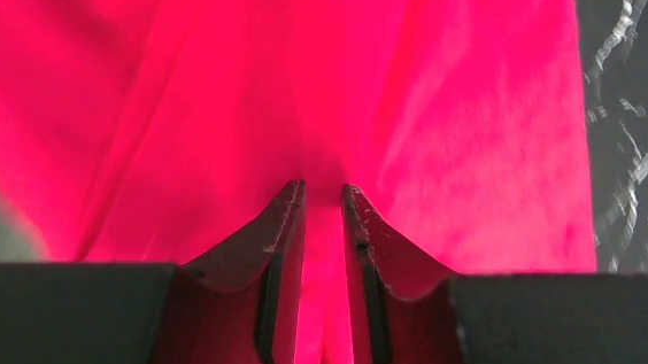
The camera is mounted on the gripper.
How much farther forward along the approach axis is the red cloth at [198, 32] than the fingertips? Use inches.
1.1
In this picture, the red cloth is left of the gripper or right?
left
